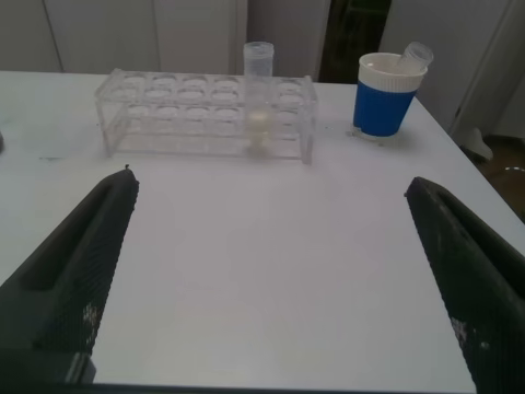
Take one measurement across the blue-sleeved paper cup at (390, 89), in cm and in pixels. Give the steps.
True span ≈ 10.5 cm
Endpoints: (385, 137), (394, 54)
Span in the image = √((394 - 385)² + (137 - 54)²) = 83 px
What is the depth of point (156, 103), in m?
0.386
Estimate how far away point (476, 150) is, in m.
1.697
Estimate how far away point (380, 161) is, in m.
0.423
